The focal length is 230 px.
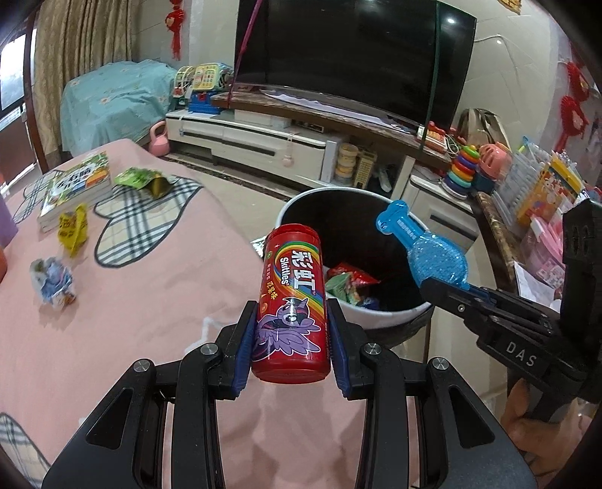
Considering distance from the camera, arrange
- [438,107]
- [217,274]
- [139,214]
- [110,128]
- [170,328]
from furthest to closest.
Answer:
[110,128] > [438,107] > [139,214] > [217,274] > [170,328]

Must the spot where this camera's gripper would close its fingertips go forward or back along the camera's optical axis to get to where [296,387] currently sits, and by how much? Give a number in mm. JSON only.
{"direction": "forward", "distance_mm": 27}

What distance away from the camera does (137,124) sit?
115.5 cm

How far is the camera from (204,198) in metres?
0.306

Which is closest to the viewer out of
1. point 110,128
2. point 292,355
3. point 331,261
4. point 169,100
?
point 292,355

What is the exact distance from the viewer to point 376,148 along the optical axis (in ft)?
3.759

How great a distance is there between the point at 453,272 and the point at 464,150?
3.039 feet

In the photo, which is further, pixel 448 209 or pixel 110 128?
pixel 110 128

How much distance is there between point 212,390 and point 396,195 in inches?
44.65

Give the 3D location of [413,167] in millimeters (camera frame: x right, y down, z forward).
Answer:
(568, -365, 913)

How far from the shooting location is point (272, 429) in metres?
0.131

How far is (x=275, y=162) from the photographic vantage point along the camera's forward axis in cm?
114.2

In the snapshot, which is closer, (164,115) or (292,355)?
(292,355)

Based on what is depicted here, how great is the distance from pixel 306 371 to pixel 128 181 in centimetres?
36.1

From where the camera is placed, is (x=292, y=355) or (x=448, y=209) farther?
(x=448, y=209)

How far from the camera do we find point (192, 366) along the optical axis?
0.221ft

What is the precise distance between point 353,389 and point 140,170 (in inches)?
14.99

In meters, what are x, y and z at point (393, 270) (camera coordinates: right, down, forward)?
(0.154, 0.035, 0.320)

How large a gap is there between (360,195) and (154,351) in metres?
0.312

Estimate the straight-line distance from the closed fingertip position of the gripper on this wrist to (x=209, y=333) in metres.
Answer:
0.094

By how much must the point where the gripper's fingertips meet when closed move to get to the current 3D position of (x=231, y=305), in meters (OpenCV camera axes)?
(-0.052, 0.018, 0.071)

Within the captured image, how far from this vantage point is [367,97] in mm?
910

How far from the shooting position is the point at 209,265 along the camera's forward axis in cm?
22.9

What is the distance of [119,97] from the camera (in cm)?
100.7

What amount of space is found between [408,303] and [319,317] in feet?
0.707

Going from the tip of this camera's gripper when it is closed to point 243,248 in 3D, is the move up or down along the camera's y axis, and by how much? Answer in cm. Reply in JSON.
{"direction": "up", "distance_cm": 3.3}

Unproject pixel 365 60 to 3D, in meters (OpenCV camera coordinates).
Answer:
(0.352, -0.873, 0.783)
